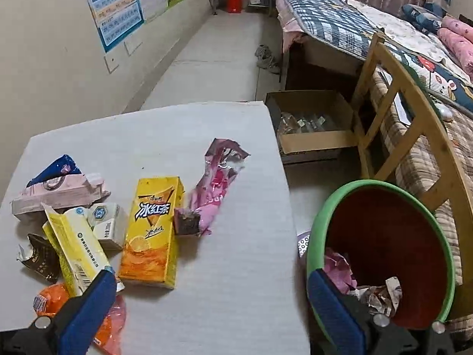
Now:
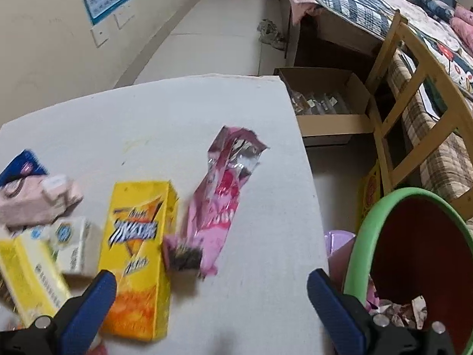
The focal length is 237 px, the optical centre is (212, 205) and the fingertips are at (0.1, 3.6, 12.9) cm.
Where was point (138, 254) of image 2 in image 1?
[156, 224]
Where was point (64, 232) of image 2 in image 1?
[100, 212]
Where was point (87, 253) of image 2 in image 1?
[117, 226]
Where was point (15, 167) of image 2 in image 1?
[55, 168]
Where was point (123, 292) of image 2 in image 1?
[144, 250]
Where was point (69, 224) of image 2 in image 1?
[104, 206]
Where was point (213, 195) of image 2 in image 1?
[209, 186]
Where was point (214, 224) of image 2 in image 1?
[209, 202]
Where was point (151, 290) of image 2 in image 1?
[164, 247]
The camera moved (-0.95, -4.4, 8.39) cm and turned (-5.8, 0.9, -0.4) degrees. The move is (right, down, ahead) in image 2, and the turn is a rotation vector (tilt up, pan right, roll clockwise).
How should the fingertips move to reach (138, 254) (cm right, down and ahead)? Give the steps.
Match in image 1: (156, 224)
Lens distortion: small
Corrected for the turn = (156, 224) rotated by (5.8, -0.9, 0.4) degrees = (152, 200)
Disparity in y = 200 - 254 = -54 px
Pixels from centre = 200 - 205 = -5 px
Depth = (focal length * move down - pixels from centre * move ahead) / disparity = (237 * (-4.4) - (-5) * 8.39) / (-54) = (-1042.8 - (-41.95)) / (-54) = -1000.85 / (-54) = 18.5 cm
Right of the camera ≈ -6.1 cm
Down from the camera ≈ 4.0 cm
From the fingertips = (right, down, depth) - fingertips = (-6.1, 4.0, 18.5) - (0.1, 3.6, 12.9) = (-6.2, 0.4, 5.6) cm
Between the fingers? no
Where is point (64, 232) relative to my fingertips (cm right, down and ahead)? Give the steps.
Match in image 1: (100, 212)
Lens distortion: too large to triangulate
Depth ≈ 18.4 cm
Right of the camera ≈ -13.5 cm
Down from the camera ≈ 2.5 cm
From the fingertips = (right, down, depth) - fingertips = (-13.5, 2.5, 18.4) - (0.1, 3.6, 12.9) = (-13.6, -1.1, 5.5) cm
Between the fingers? no
